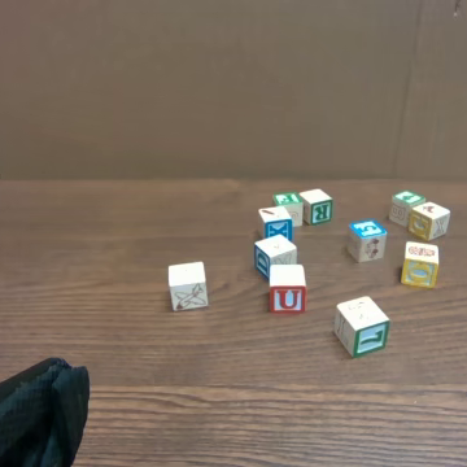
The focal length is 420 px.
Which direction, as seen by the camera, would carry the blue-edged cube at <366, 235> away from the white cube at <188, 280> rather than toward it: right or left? Right.
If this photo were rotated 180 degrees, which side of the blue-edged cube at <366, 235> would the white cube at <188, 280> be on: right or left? Right.
